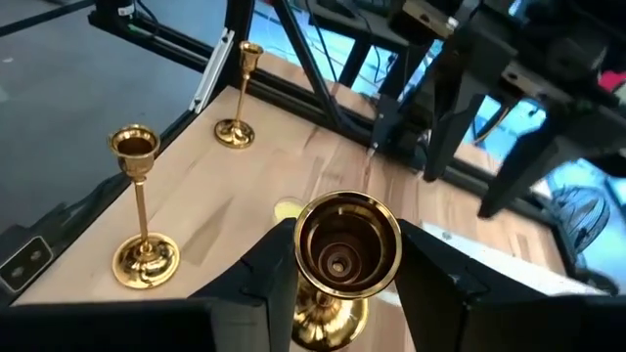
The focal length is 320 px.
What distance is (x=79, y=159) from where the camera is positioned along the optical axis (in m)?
1.364

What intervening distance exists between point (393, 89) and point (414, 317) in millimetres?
987

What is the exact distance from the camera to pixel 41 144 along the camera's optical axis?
1353mm

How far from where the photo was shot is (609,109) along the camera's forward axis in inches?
6.36

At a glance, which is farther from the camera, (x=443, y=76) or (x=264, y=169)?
(x=264, y=169)

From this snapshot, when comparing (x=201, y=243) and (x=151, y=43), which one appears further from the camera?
(x=151, y=43)

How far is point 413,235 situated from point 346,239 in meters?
0.026

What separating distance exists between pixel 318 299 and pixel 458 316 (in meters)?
0.176

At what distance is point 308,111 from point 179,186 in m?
0.291

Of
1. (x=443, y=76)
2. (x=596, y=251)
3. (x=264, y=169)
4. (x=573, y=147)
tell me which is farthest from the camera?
(x=596, y=251)

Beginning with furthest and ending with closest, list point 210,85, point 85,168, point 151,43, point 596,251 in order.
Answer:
point 596,251, point 85,168, point 151,43, point 210,85

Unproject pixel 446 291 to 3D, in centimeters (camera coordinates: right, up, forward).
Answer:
(2.7, -2.4, 6.6)

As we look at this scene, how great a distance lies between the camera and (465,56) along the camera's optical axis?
0.168 metres

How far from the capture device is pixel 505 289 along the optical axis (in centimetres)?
6.0

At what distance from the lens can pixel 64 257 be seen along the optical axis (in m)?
0.333

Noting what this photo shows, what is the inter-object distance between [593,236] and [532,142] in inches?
79.37

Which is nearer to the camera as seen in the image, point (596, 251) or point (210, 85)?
point (210, 85)

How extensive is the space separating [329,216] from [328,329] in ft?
0.507

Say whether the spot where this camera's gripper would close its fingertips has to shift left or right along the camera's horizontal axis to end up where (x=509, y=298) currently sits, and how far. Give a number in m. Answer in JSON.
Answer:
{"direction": "right", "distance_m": 0.024}

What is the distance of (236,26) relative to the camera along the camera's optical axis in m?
0.536

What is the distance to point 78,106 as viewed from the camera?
155.1 centimetres

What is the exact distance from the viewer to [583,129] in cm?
16.0

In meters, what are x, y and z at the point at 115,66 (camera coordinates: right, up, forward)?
(-1.178, 0.636, 1.818)

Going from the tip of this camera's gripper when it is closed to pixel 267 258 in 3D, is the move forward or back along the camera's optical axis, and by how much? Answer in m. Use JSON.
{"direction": "back", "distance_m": 0.035}

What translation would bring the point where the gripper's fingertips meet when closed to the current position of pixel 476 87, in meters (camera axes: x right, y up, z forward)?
(0.073, 0.066, 0.058)

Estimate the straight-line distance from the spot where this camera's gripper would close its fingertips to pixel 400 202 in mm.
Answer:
471

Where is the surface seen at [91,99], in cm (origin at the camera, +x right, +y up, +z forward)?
(-116.5, 39.6, 160.4)
